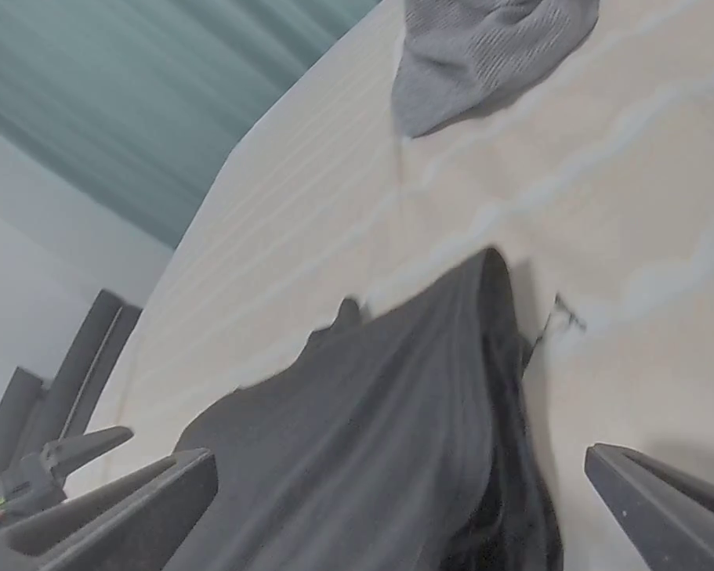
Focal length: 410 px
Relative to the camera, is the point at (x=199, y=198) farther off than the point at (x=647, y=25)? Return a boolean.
true

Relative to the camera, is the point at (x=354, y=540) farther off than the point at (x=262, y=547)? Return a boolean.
false

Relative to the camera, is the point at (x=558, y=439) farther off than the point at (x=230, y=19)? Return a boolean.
false

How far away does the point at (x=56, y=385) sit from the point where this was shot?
192.2 centimetres

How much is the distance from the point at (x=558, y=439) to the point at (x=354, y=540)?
8.8 centimetres

